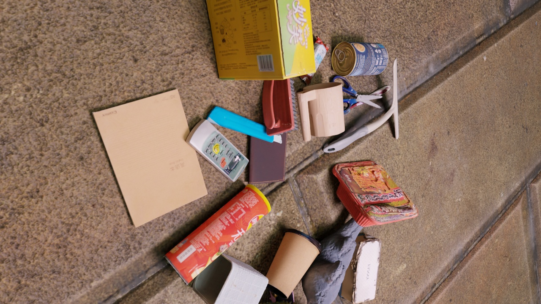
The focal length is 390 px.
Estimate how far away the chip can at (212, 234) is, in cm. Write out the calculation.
Edge pixels: (175, 270), (262, 193)
True span parallel to the image plane ≈ 22.3 cm
Span in the image = √((262 - 175)² + (270 - 193)²) = 116 px
Distance from the camera = focal length · true span / span in the image = 390 · 22.3 / 116 = 75.0 cm
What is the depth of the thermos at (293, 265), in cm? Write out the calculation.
Edge pixels: (307, 234), (275, 298)
True span parallel to the image plane ≈ 15.4 cm
Span in the image = √((307 - 275)² + (298 - 234)²) = 72 px
Distance from the camera = focal length · true span / span in the image = 390 · 15.4 / 72 = 83.4 cm
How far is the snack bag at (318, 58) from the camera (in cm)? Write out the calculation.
Edge pixels: (322, 41), (305, 84)
True span parallel to the image plane ≈ 10.2 cm
Span in the image = √((322 - 305)² + (84 - 41)²) = 46 px
Distance from the camera = focal length · true span / span in the image = 390 · 10.2 / 46 = 86.5 cm
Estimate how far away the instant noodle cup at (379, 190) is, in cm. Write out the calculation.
Edge pixels: (333, 168), (417, 215)
True span parallel to the image plane ≈ 23.2 cm
Span in the image = √((417 - 333)² + (215 - 168)²) = 96 px
Distance from the camera = focal length · true span / span in the image = 390 · 23.2 / 96 = 94.2 cm
